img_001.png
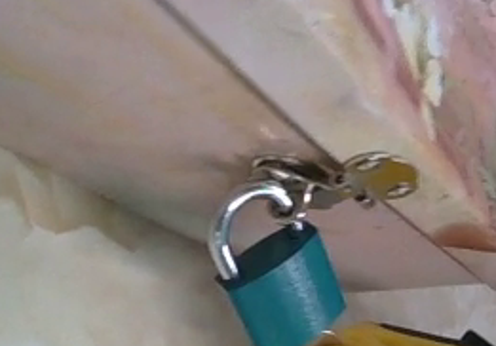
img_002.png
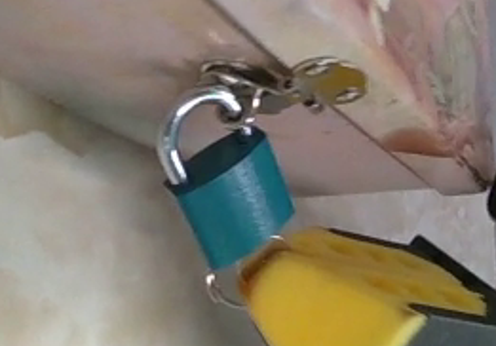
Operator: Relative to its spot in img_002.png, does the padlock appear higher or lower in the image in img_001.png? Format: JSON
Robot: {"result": "lower"}
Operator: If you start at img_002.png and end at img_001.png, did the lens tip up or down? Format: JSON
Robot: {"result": "up"}
